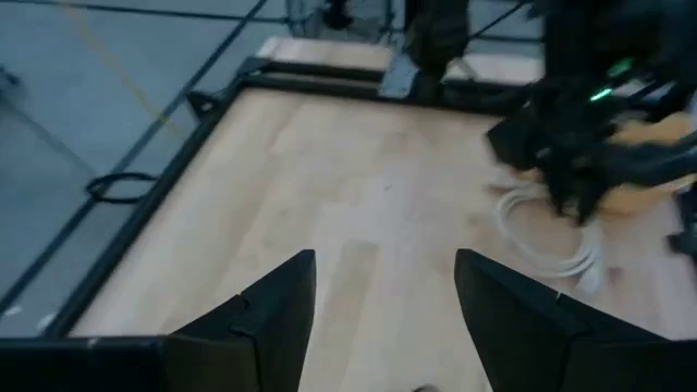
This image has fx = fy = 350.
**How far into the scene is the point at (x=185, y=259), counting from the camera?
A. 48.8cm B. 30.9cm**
A

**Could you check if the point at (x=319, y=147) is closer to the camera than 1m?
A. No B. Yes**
B

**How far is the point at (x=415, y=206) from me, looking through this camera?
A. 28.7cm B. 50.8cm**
B

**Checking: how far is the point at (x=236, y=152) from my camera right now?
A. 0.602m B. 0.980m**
A

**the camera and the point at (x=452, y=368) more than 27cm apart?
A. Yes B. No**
A

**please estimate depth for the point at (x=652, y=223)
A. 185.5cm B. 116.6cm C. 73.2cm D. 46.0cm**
D

